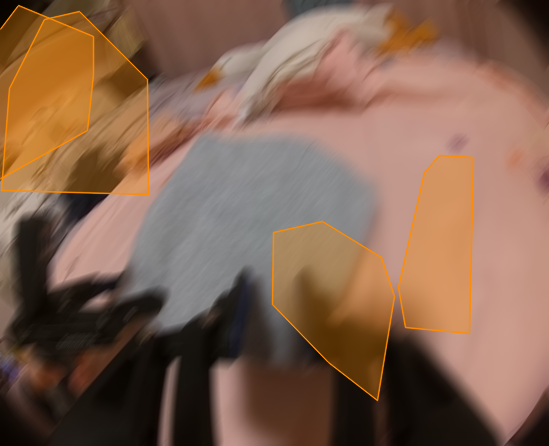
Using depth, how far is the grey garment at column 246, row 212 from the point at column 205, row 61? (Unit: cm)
The distance of the grey garment at column 246, row 212 from the point at column 205, row 61 is about 139.9 cm.

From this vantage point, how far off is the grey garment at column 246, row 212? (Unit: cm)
Seen from the camera, the grey garment at column 246, row 212 lies at a depth of 17.4 cm.

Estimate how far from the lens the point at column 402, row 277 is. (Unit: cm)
From the viewpoint of this photo, the point at column 402, row 277 is 13.0 cm away.

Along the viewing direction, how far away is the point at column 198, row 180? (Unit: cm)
The point at column 198, row 180 lies at roughly 21.3 cm from the camera.

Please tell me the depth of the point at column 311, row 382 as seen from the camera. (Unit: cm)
The point at column 311, row 382 is at a depth of 10.6 cm.

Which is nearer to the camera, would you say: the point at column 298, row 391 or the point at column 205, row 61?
Comparing how far the point at column 298, row 391 and the point at column 205, row 61 are from the camera, the nearer is the point at column 298, row 391.

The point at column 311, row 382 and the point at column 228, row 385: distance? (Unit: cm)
The actual distance between the point at column 311, row 382 and the point at column 228, row 385 is close to 6.0 cm.

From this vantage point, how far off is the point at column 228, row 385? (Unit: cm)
The point at column 228, row 385 has a depth from the camera of 11.7 cm.

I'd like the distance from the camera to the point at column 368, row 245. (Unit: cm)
Seen from the camera, the point at column 368, row 245 lies at a depth of 15.7 cm.

